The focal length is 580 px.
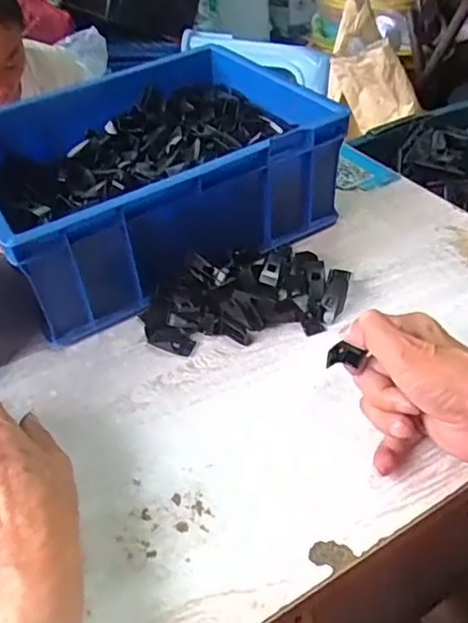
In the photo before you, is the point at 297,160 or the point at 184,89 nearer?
the point at 297,160

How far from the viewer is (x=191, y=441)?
0.441 metres

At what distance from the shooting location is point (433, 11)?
2075 millimetres

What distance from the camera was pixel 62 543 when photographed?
34.9 cm

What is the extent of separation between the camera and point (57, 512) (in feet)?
1.182

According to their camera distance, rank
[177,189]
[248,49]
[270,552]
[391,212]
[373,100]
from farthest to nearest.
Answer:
[248,49] > [373,100] > [391,212] > [177,189] > [270,552]

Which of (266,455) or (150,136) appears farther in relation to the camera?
(150,136)

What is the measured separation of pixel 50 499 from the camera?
36.2 cm

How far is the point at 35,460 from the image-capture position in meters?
0.377

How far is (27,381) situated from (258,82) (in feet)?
1.348

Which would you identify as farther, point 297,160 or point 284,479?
point 297,160

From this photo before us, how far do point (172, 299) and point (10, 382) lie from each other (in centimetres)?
15.9

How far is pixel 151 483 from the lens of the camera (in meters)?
0.419

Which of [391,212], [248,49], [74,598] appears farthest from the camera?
[248,49]

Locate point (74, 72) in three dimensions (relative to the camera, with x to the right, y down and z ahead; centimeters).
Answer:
(-32.2, -48.4, 112.8)

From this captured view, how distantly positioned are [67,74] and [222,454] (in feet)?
3.063

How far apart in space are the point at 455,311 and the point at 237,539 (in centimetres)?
27.6

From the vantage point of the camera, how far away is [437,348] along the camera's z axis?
14.69 inches

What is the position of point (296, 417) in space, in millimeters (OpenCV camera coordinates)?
(47, 81, 452)

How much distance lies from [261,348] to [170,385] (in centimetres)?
8.5

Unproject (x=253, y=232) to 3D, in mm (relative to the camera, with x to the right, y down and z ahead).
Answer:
(19, -78, 564)

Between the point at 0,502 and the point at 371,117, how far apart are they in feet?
5.094

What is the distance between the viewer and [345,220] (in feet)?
2.037
